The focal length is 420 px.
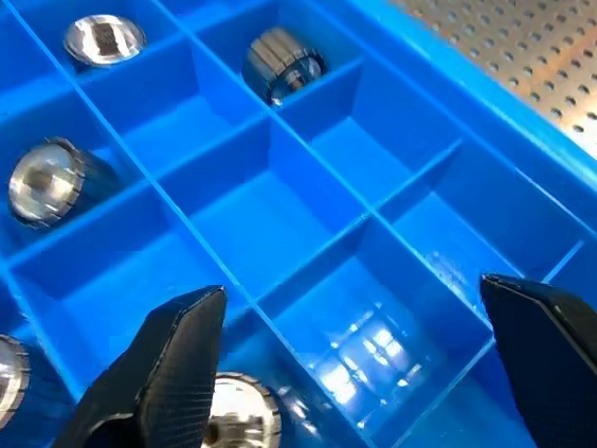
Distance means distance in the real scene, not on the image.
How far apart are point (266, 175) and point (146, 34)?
0.355ft

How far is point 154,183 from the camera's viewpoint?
0.17 metres

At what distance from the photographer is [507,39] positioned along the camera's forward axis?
0.33 m

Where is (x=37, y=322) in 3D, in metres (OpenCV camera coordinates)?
(-0.088, 0.033, 0.141)

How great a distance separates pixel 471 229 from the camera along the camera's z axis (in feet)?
0.69

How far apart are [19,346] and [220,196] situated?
0.11m

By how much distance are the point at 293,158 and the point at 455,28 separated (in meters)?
0.22

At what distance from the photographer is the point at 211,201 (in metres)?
0.21

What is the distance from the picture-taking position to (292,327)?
0.618 feet

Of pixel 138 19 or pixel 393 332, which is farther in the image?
pixel 138 19

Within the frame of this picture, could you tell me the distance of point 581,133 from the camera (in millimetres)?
290

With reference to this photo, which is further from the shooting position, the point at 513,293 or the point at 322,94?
the point at 322,94

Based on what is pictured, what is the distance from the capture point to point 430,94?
0.18 metres

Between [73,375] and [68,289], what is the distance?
62mm

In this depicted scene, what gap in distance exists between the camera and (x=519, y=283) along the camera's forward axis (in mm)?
88

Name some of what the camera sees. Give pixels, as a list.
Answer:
- small shiny silver metal roller (233, 430)

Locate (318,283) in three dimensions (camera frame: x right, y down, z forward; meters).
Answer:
(0.009, 0.028, 0.195)

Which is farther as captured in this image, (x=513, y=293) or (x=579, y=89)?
(x=579, y=89)
